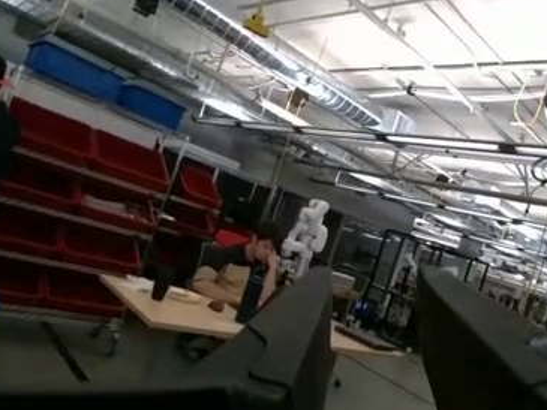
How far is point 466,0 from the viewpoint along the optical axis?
3066 mm

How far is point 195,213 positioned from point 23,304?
168.9cm

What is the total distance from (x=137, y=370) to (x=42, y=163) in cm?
150.9

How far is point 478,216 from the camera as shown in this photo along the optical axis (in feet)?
17.559

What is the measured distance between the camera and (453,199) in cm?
540.0

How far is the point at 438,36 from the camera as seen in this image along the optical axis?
3584 millimetres

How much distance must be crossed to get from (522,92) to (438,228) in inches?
79.60

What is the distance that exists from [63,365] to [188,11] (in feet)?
9.052

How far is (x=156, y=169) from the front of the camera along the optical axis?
147.85 inches

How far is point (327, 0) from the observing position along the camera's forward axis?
3.635 metres

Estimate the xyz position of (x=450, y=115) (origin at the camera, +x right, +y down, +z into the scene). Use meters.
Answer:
(1.825, -0.920, 4.836)

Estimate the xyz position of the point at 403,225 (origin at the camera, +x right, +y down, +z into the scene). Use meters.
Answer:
(1.534, 0.237, 5.576)

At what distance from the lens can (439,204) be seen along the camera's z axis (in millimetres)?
5446

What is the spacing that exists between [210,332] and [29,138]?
1.886 meters

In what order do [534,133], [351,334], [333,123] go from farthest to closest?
[333,123]
[534,133]
[351,334]

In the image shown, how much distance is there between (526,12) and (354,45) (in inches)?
60.84

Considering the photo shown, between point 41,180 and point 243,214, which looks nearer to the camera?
point 41,180

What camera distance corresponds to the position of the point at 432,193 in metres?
5.507

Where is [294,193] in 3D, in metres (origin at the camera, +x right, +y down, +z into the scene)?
(0.256, -0.131, 5.649)

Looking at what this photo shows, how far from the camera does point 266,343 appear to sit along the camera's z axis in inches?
2.73

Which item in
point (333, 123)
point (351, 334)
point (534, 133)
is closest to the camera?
point (351, 334)

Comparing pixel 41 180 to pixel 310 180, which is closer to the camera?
pixel 41 180

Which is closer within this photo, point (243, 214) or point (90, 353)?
point (90, 353)
